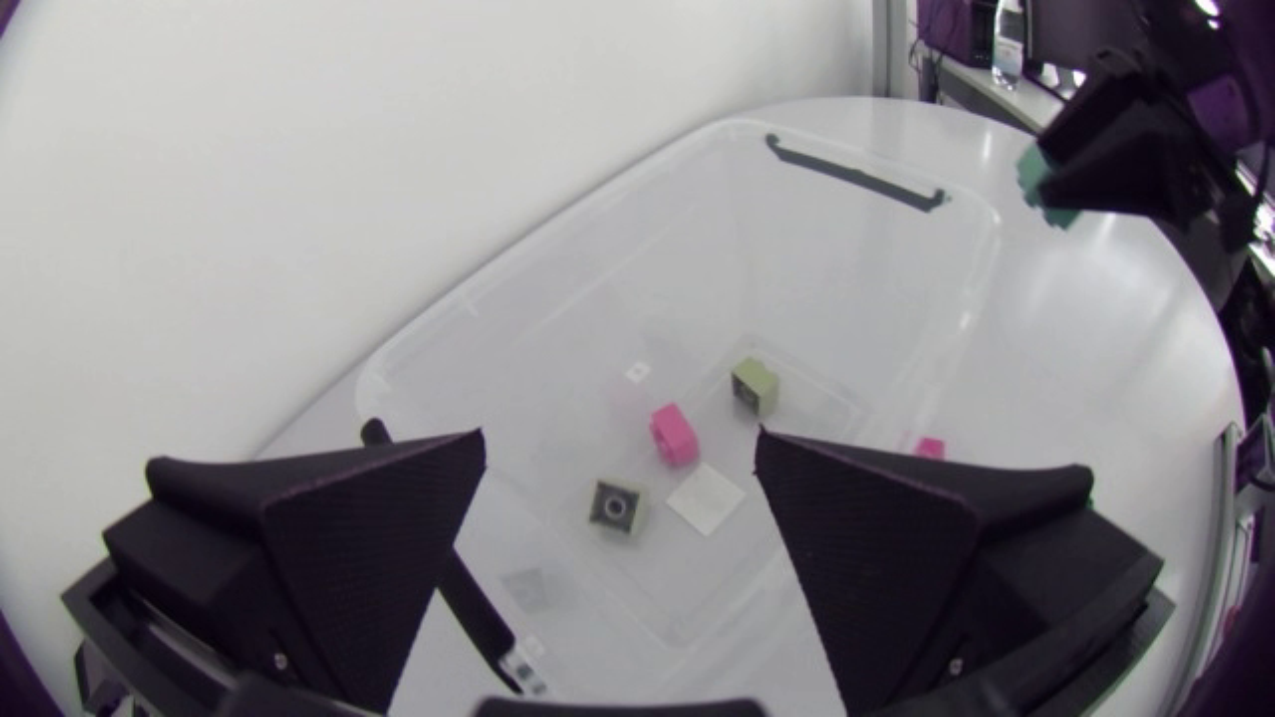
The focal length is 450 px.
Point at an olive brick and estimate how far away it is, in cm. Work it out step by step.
Location: (754, 385)
Endpoints: (735, 365), (775, 405)
Span in pixels = √((775 − 735)² + (405 − 365)²) = 57 px
Actual span ≈ 4.1 cm
Depth = focal length × actual span / span in pixels = 450 × 4.1 / 57 = 32.4 cm
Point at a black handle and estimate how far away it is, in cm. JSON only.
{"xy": [851, 174], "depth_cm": 23.5}
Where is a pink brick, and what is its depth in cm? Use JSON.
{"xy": [670, 431], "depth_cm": 29.2}
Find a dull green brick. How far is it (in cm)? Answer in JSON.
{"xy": [616, 506], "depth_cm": 27.7}
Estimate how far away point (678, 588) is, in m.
0.247
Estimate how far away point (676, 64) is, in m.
0.609
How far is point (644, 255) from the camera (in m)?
0.266
